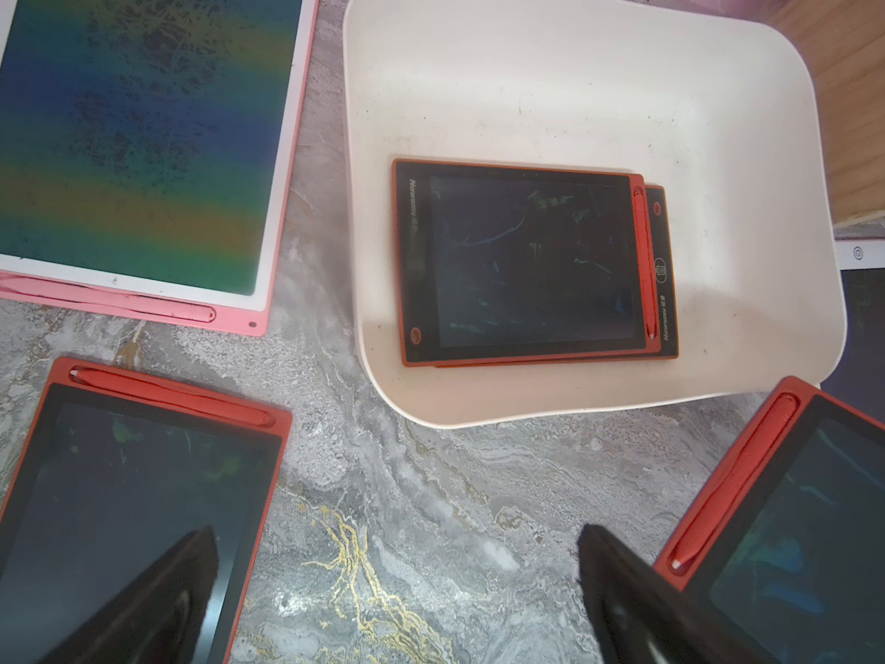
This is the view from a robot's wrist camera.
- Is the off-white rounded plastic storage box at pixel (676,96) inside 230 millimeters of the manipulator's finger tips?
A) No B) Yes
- A
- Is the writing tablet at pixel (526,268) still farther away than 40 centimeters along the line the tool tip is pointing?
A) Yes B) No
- B
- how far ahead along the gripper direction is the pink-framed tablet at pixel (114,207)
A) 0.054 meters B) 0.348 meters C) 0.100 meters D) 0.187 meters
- D
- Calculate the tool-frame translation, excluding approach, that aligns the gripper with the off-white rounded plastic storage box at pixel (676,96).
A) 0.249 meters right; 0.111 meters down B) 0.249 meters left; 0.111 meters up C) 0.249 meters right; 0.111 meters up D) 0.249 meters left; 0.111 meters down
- C
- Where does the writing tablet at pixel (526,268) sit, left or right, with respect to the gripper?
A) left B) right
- B
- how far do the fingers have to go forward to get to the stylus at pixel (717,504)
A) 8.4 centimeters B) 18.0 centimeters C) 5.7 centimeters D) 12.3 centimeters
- A
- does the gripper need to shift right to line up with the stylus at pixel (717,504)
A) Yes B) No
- A
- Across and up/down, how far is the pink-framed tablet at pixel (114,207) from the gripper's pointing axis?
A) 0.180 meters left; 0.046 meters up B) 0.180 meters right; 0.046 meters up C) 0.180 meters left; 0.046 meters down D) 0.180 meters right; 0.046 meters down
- A
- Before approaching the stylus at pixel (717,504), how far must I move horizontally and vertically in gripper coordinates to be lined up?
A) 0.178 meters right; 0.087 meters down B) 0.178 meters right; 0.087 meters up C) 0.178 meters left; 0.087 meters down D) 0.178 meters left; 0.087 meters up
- A
